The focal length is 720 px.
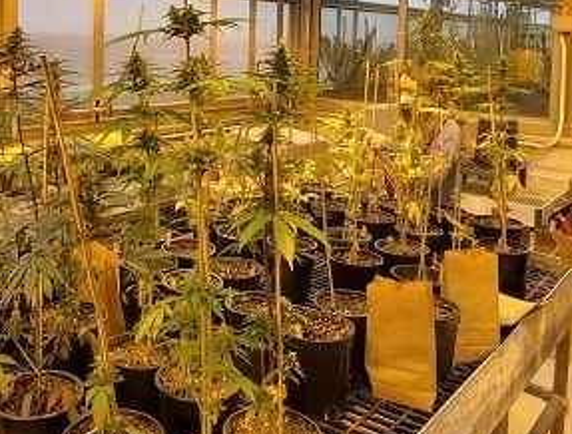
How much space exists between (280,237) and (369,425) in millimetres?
692

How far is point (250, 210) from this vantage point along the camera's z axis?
1313 mm

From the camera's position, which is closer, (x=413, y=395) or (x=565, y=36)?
(x=413, y=395)

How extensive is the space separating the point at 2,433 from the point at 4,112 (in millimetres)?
878

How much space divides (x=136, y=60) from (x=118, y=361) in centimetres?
67

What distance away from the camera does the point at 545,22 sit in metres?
6.12

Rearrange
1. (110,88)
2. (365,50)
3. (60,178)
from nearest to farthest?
(110,88) < (60,178) < (365,50)

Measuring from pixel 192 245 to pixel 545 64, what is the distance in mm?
4641

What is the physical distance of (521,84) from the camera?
6.01 metres

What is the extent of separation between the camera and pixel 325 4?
7440 millimetres

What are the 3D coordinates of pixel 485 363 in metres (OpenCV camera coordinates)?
(0.49, 0.36, 1.85)

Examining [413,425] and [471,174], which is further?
[471,174]

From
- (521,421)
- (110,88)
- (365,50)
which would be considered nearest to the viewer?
(110,88)

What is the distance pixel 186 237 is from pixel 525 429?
6.57ft

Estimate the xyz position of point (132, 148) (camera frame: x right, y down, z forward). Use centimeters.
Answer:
(-29, -13, 135)

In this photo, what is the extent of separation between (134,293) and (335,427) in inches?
29.0

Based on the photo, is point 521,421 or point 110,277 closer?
point 110,277

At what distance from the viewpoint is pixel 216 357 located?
123 centimetres

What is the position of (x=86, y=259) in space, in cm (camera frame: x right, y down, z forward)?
(-37, 8, 131)

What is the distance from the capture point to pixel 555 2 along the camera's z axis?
538 centimetres

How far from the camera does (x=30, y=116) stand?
1.69 metres

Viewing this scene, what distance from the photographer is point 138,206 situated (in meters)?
1.65

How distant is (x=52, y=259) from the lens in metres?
1.41
